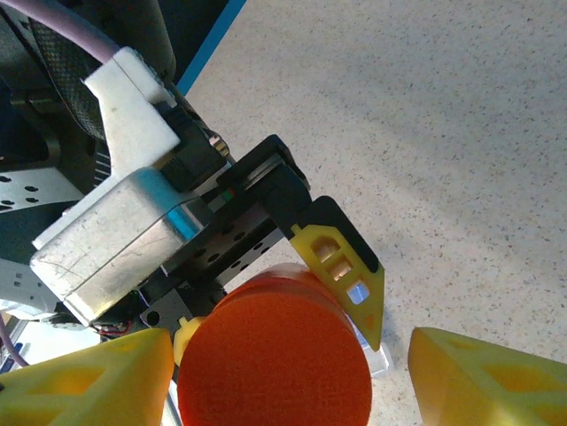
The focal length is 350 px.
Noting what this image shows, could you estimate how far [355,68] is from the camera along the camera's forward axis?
0.456 m

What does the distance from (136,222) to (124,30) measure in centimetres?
9.7

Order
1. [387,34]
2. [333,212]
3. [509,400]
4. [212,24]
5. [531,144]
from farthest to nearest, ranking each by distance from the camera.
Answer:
[212,24] > [387,34] > [531,144] > [333,212] > [509,400]

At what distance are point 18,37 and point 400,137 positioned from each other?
347mm

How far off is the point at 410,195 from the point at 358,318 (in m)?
0.250

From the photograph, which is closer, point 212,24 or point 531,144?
point 531,144

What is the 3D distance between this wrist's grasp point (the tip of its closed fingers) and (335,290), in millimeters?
56

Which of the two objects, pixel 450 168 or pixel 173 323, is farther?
pixel 450 168

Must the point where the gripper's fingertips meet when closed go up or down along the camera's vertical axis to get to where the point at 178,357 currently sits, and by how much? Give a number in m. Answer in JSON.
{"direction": "down", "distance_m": 0.023}

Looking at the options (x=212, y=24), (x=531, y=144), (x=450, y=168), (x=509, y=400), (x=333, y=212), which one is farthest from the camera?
(x=212, y=24)

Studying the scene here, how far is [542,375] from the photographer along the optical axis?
0.066m

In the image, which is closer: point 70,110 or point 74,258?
point 74,258

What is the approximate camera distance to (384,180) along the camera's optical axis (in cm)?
38.7

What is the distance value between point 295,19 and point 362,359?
59.1cm

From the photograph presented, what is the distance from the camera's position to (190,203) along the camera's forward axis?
0.099m

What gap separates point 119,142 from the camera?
9.6 centimetres

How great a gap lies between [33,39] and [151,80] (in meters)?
0.078

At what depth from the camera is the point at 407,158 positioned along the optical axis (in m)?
0.378

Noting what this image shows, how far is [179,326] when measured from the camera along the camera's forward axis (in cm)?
14.7

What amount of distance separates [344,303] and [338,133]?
33.3 cm

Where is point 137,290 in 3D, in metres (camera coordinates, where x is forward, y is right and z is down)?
(0.159, -0.068, 0.034)

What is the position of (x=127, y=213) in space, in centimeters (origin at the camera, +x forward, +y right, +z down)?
(8.7, -4.0, -0.1)

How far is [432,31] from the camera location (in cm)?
40.3

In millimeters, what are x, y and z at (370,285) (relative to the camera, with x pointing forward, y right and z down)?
(146, 36, 29)

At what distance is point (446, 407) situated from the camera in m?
0.074

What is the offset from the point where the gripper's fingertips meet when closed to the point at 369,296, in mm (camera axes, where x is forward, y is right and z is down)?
(53, 34, -1)

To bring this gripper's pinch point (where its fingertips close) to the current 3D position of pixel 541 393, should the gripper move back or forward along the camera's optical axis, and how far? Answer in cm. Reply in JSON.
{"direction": "back", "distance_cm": 3.3}
